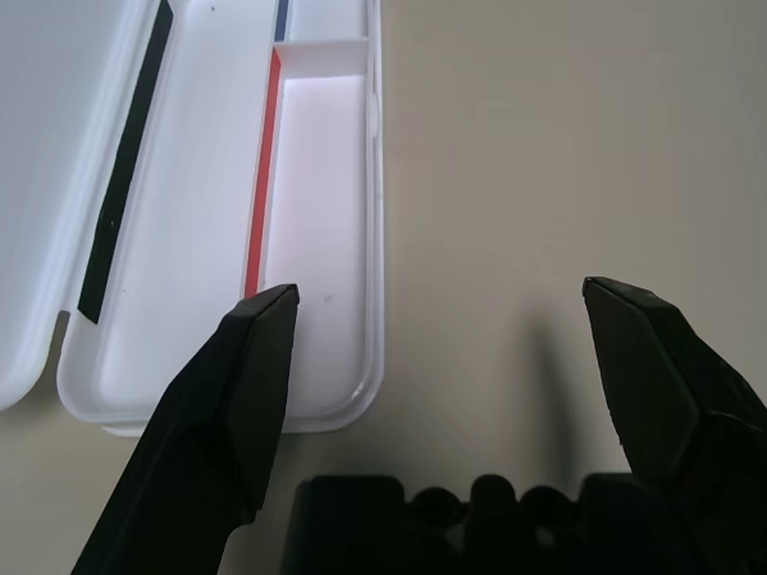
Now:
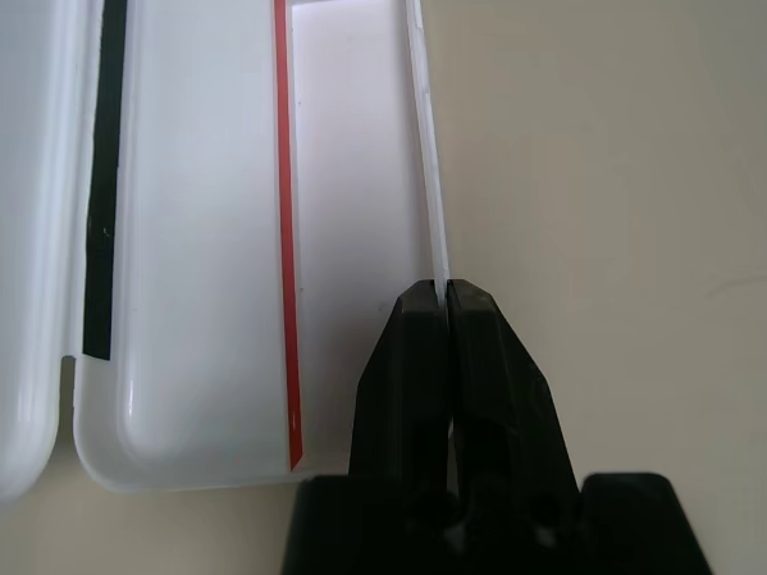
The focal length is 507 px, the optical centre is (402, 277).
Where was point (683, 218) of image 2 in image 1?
[579, 264]
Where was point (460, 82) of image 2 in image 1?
[422, 140]
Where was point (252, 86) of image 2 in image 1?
[261, 118]
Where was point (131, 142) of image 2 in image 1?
[156, 143]
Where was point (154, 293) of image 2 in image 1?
[143, 257]
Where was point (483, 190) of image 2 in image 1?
[424, 219]
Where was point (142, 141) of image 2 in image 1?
[166, 144]
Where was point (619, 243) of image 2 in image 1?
[524, 275]
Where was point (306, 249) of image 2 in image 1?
[275, 242]
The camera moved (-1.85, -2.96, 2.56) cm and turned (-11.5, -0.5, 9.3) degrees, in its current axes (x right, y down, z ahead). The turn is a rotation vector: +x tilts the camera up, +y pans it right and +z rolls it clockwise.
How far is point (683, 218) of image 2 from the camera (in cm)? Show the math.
Match in image 1: (579, 264)
Lens distortion: small
Without the rotation = (579, 264) rotated by (11.5, 0.5, -9.3) degrees = (577, 130)
Parallax in x = 577 - 683 = -106 px
Pixels from centre = 577 - 402 = 175 px
Depth = (focal length * move right - pixels from centre * move ahead) / parallax = (507 * (-1.85) - 175 * 2.56) / (-106) = (-937.95 - 448) / (-106) = -1385.95 / (-106) = 13.1 cm
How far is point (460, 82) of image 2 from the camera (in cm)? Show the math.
Match in image 1: (422, 140)
Lens distortion: small
Without the rotation = (422, 140) rotated by (11.5, 0.5, -9.3) degrees = (395, 21)
Parallax in x = 395 - 460 = -65 px
Pixels from centre = 395 - 402 = -7 px
Depth = (focal length * move right - pixels from centre * move ahead) / parallax = (507 * (-1.85) - (-7) * 2.56) / (-65) = (-937.95 - (-17.92)) / (-65) = -920.03 / (-65) = 14.2 cm
